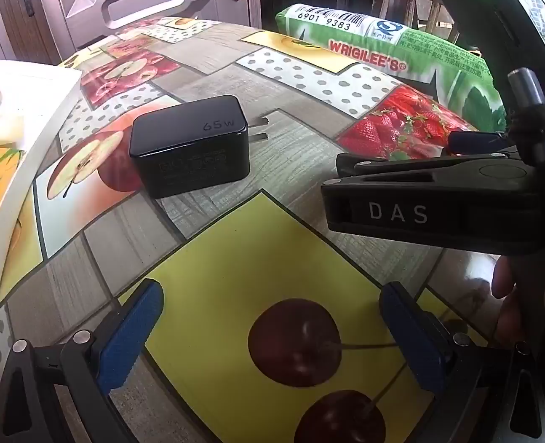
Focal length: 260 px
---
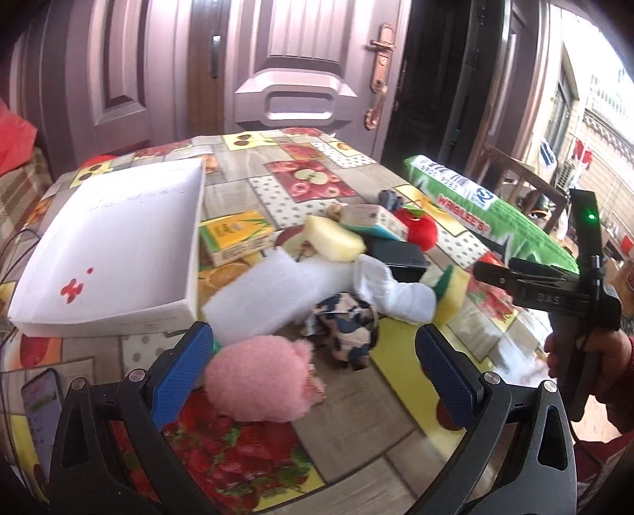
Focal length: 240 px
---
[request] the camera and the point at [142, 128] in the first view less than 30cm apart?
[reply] yes
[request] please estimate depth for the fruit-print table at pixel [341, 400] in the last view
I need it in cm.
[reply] 16.5cm
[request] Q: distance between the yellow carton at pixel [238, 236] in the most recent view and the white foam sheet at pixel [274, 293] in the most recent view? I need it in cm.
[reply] 9.8cm
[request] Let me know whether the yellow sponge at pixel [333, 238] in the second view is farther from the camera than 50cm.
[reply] no
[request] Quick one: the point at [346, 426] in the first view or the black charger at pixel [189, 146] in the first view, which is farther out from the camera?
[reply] the black charger at pixel [189, 146] in the first view
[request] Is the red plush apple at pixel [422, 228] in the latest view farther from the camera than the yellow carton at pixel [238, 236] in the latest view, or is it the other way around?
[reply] the red plush apple
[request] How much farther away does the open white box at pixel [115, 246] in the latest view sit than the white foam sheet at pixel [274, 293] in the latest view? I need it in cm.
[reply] 6.1cm
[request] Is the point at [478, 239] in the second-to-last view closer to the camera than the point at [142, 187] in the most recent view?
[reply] yes
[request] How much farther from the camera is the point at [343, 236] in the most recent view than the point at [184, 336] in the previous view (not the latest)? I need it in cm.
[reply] 15.3cm
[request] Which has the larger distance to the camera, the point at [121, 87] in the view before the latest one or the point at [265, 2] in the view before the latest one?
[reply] the point at [265, 2] in the view before the latest one
